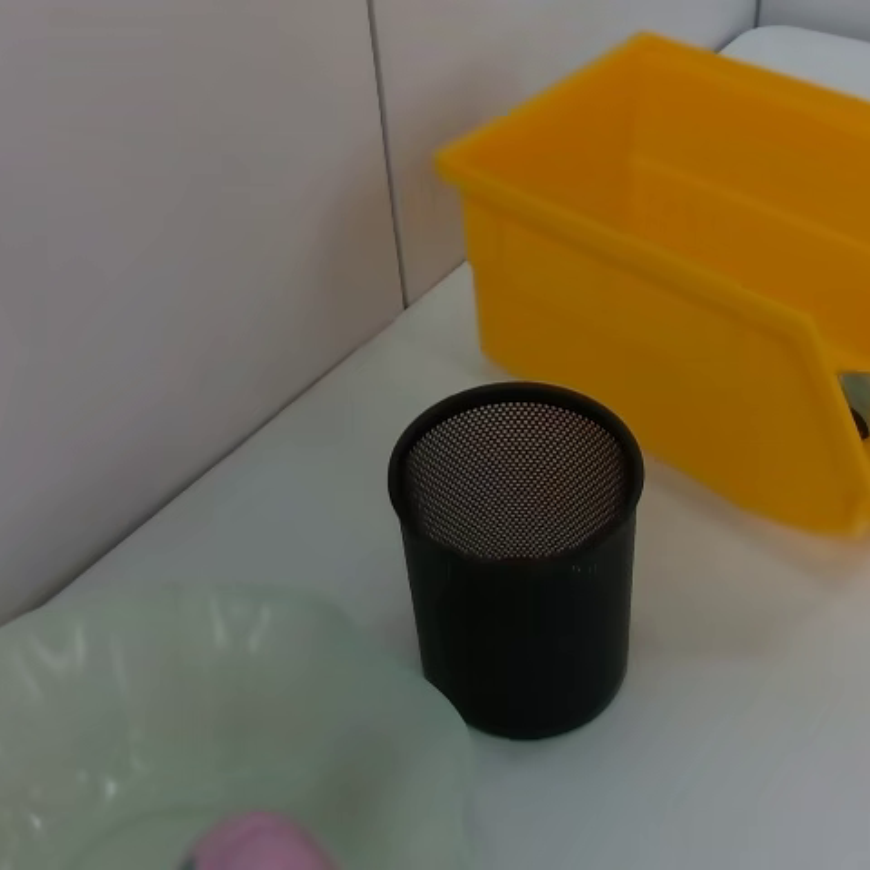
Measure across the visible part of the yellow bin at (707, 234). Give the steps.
Real size ≈ 17.4 cm
Edges: (656, 453), (776, 75)
Apparent size = sqrt((776 - 656)^2 + (453 - 75)^2) = 397 px
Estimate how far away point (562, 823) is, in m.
0.38
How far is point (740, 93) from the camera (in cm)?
50.0
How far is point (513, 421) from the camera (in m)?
0.40
